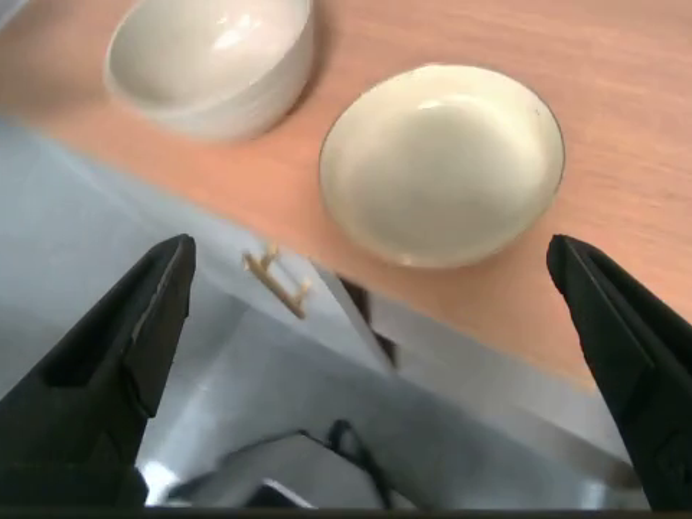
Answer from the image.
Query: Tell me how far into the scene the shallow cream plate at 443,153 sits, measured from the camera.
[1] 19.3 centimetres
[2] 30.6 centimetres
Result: [2]
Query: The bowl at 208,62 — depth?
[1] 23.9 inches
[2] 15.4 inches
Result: [2]
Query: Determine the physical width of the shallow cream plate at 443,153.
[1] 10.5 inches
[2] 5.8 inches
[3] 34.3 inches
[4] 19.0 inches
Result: [2]
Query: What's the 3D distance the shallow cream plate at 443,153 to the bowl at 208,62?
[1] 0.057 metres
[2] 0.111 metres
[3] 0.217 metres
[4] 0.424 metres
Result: [3]
